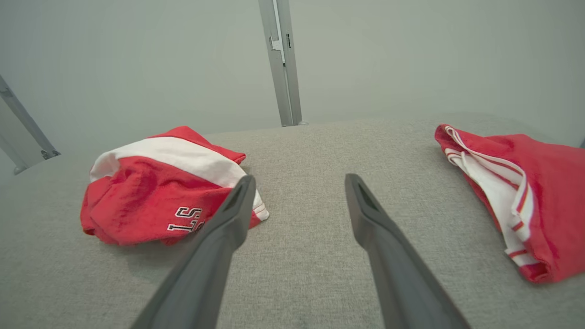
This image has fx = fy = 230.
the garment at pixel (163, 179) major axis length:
0.158 m
